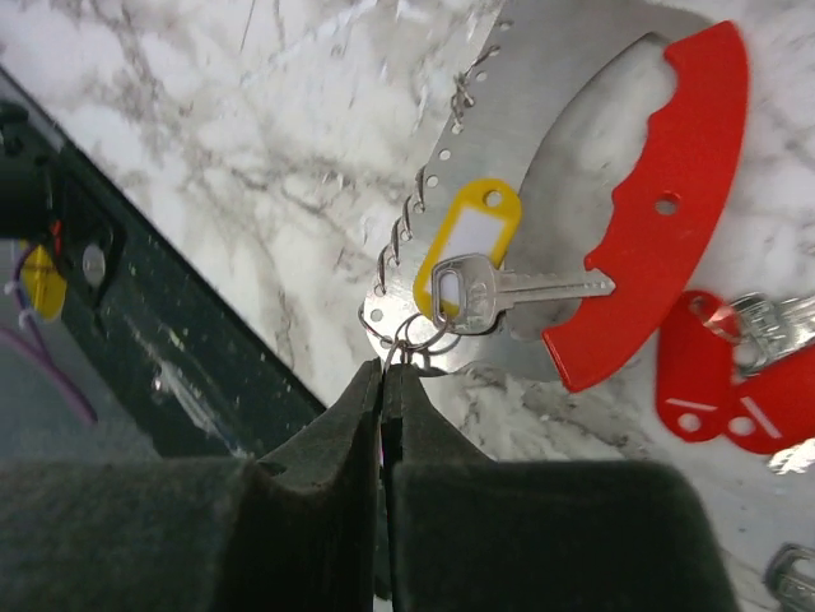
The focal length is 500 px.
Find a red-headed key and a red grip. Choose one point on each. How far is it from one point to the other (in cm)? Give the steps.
Red-headed key: at (701, 330), depth ≈ 15.7 cm
Red grip: at (652, 249), depth ≈ 14.6 cm
Difference across the image ≈ 3.2 cm
Depth difference = 15.7 - 14.6 = 1.1 cm
Straight-line distance = sqrt(difference across the image^2 + depth difference^2) = sqrt(3.2^2 + 1.1^2) = 3.4 cm
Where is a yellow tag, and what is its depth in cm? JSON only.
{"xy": [46, 287], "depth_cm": 40.6}
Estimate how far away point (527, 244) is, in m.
0.188
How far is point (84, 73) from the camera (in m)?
0.348
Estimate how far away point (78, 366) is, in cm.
38.9
